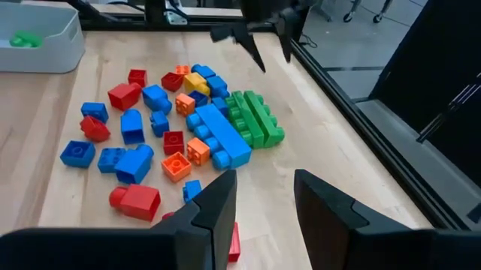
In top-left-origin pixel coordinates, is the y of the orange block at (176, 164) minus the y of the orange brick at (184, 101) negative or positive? positive
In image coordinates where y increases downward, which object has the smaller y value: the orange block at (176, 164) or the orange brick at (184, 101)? the orange brick
